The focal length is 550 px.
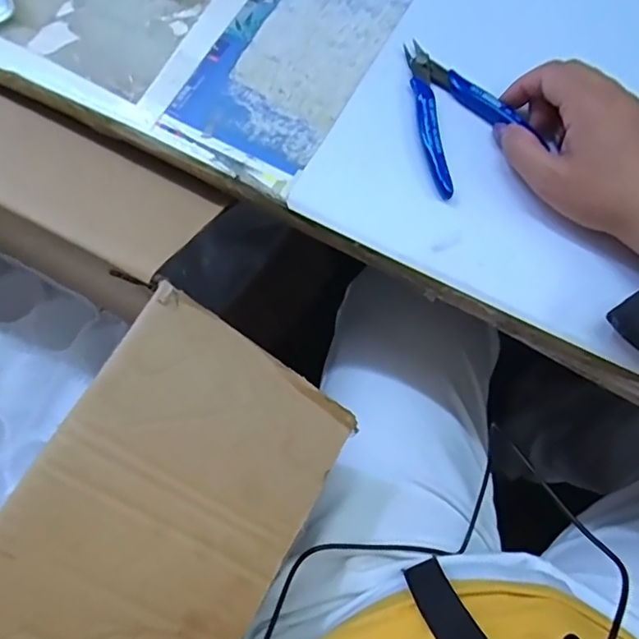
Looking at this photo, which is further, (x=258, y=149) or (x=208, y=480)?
(x=258, y=149)

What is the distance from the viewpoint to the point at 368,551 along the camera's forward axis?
0.399 m

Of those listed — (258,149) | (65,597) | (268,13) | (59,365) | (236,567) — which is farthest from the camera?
(59,365)

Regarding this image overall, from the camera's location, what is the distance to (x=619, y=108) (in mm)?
321

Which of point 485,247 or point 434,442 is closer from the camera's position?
point 485,247

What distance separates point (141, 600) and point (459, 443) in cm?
27.2

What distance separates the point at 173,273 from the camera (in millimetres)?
745

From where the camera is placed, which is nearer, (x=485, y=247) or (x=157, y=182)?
(x=485, y=247)

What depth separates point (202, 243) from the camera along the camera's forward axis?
29.88 inches

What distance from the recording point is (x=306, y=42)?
400 millimetres

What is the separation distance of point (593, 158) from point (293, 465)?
0.844 feet

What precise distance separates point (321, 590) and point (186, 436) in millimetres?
174

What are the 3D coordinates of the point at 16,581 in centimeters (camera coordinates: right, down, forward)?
(-15.5, 13.4, 28.1)

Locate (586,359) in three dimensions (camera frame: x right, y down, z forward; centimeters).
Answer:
(16.2, 2.4, 33.2)

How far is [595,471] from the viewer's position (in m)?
0.756

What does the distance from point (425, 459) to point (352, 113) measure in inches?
10.53

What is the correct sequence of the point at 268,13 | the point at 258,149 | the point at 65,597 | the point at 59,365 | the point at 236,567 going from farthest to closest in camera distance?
the point at 59,365
the point at 268,13
the point at 258,149
the point at 236,567
the point at 65,597

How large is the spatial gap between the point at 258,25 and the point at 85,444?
314 mm

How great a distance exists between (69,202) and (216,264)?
0.415 meters

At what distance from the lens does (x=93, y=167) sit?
1.273 ft

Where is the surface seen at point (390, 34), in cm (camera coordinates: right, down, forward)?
(5.2, -20.8, 40.0)

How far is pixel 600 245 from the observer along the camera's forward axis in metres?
0.338

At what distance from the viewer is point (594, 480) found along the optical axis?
767 mm
